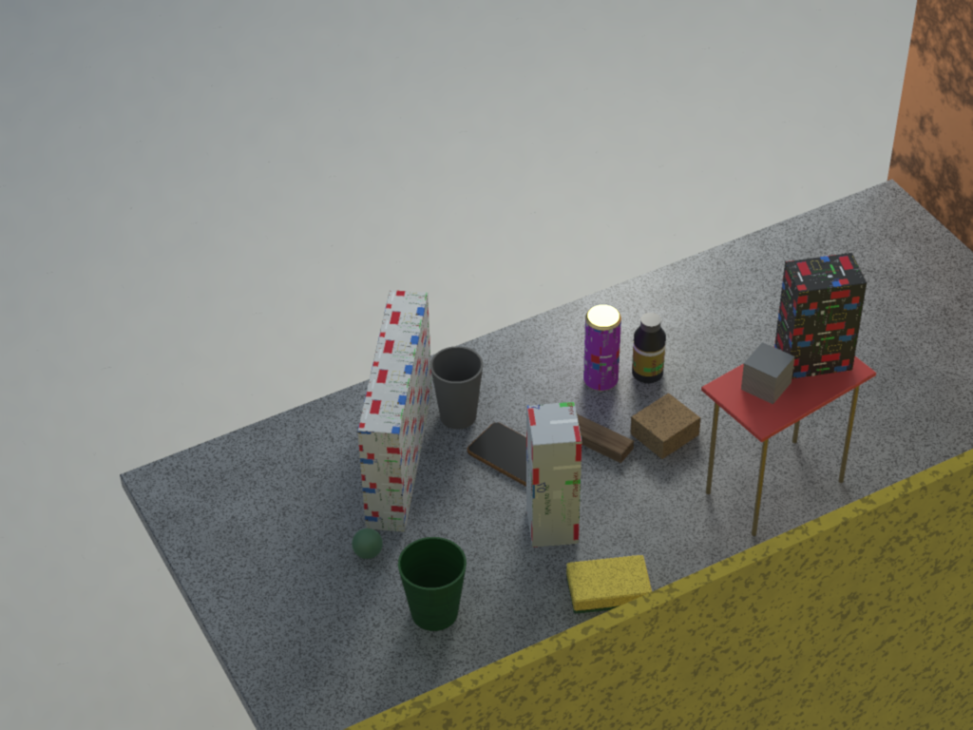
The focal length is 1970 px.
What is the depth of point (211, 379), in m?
4.254
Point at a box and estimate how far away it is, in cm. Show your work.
Pixel: (395, 411)
Edge pixels: (372, 528), (417, 292)
Apparent size = sqrt((417 - 372)^2 + (528 - 292)^2) = 240 px
Physical size: about 34.4 cm
Depth = focal length * physical size / apparent size = 1970 * 34.4 / 240 = 282.4 cm
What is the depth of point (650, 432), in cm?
285.9
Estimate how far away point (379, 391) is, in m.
2.692
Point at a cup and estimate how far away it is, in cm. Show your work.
Pixel: (432, 581)
Edge pixels: (432, 537), (432, 630)
Apparent size = 630 - 537 = 93 px
Physical size: about 12.5 cm
Depth = focal length * physical size / apparent size = 1970 * 12.5 / 93 = 264.8 cm
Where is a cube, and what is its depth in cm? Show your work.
Pixel: (767, 373)
Edge pixels: (756, 396), (778, 350)
Apparent size = sqrt((778 - 756)^2 + (396 - 350)^2) = 51 px
Physical size: about 6.9 cm
Depth = focal length * physical size / apparent size = 1970 * 6.9 / 51 = 266.5 cm
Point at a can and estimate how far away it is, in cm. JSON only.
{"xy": [601, 348], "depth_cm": 290.3}
